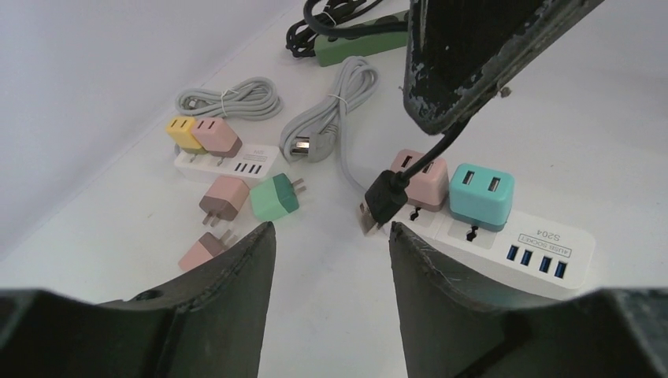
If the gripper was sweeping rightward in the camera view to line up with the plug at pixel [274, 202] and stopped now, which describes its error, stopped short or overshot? overshot
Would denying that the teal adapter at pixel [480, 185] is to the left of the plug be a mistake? no
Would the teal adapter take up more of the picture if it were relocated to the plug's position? no
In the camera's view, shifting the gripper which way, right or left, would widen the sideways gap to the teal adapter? left
